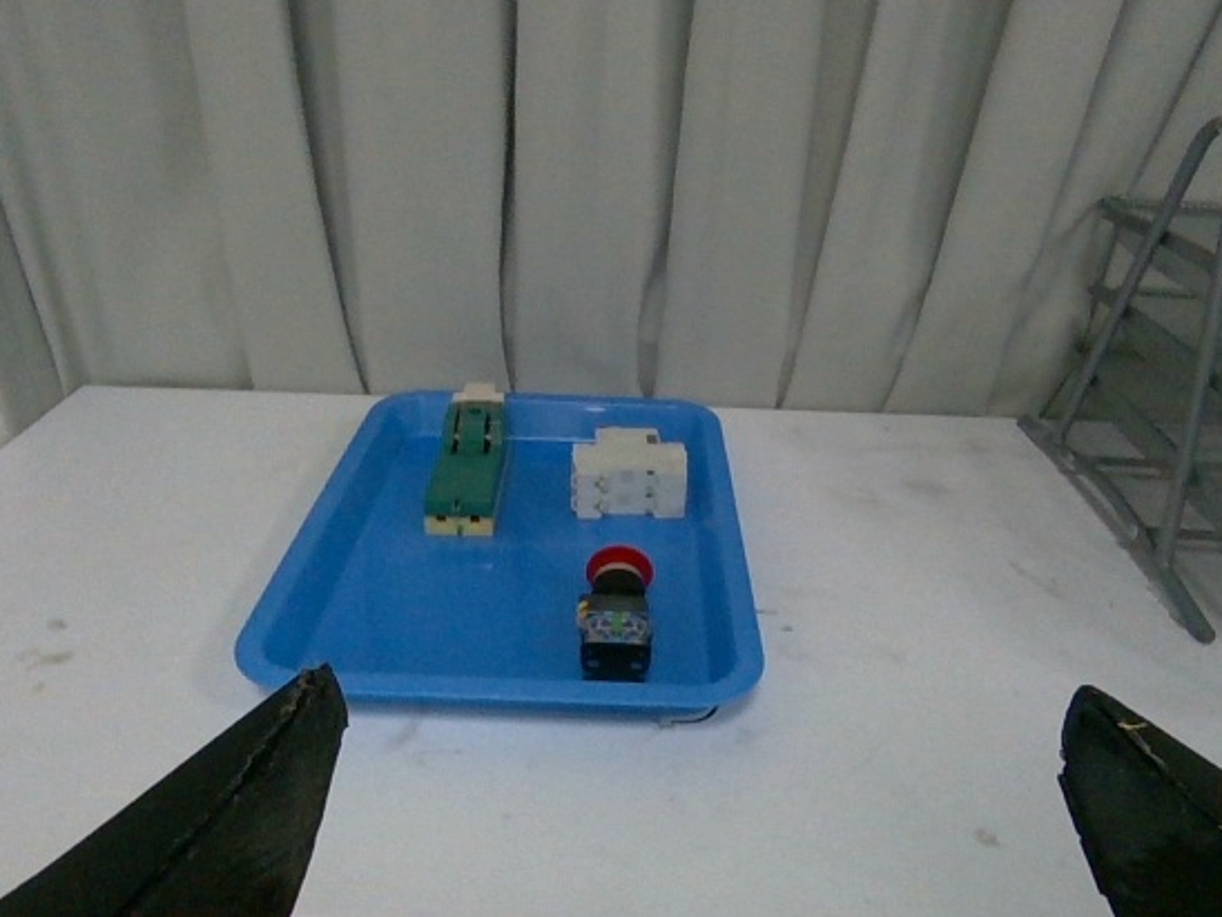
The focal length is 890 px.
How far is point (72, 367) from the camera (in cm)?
72.7
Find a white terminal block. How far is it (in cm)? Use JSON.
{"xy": [632, 471], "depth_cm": 58.2}
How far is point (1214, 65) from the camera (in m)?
0.584
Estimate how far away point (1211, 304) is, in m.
0.504
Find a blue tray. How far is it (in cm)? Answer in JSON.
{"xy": [422, 621], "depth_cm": 50.5}
